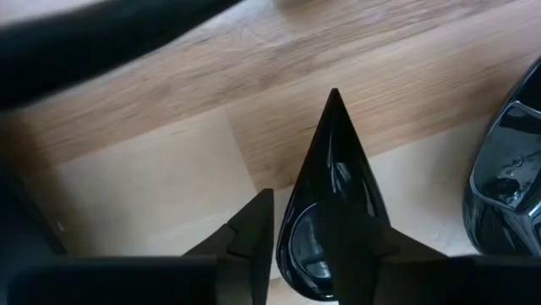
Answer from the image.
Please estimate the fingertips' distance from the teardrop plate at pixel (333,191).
approximately 15 millimetres
